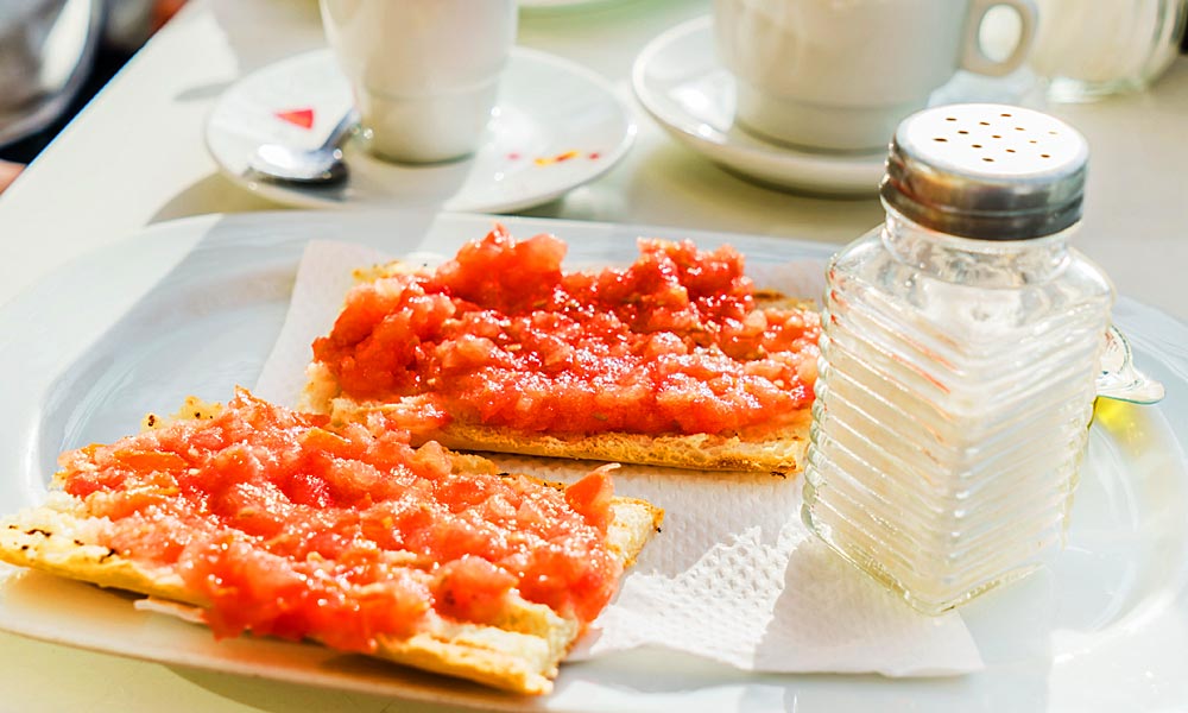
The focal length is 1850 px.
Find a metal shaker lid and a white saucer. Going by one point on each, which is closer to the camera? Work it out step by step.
Metal shaker lid: at (986, 172), depth ≈ 33.9 cm
White saucer: at (499, 176), depth ≈ 53.8 cm
Comparison: 33.9 < 53.8
Answer: metal shaker lid
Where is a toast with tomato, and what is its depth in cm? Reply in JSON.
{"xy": [577, 358], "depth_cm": 43.1}
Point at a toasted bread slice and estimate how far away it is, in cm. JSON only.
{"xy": [568, 446], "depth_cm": 42.0}
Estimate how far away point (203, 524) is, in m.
0.37
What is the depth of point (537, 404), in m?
0.42
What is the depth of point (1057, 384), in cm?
36.1
